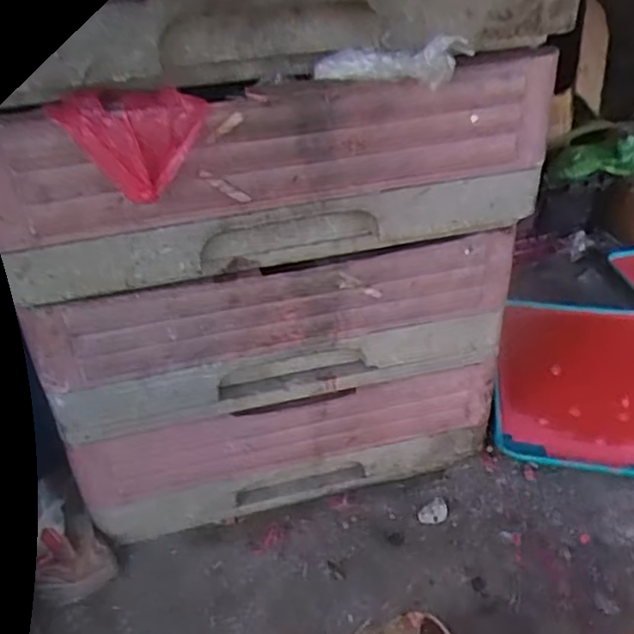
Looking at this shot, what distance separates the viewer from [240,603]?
0.879 meters

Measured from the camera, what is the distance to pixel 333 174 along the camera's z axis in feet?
2.217

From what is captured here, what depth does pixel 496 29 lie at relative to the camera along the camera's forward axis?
601 mm

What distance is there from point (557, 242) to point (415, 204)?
0.910m

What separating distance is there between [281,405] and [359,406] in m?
0.114

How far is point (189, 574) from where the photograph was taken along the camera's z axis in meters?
0.911

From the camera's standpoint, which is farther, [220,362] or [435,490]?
[435,490]

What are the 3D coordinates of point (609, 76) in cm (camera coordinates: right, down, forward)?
(66.7, -55.0, 152.6)

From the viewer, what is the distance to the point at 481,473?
103.8 centimetres

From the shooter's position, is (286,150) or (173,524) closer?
(286,150)

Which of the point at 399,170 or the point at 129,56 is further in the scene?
the point at 399,170

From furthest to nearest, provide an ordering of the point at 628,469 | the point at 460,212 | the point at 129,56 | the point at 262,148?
the point at 628,469 → the point at 460,212 → the point at 262,148 → the point at 129,56

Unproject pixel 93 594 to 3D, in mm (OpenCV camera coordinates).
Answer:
(-293, 364, 876)

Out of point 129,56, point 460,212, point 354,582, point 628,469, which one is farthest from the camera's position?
point 628,469

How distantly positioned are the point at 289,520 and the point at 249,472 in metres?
0.099

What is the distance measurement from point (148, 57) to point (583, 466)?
0.845 m

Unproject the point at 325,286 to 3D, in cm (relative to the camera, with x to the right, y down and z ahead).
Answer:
(1.0, -3.6, 78.3)

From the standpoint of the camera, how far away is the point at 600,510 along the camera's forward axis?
3.167 feet

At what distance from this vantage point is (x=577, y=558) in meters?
0.921

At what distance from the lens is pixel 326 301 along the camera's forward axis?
800 millimetres

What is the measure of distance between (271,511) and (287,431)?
0.152 m

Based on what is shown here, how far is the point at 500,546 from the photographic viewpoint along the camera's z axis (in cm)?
94.4

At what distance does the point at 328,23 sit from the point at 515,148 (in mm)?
252
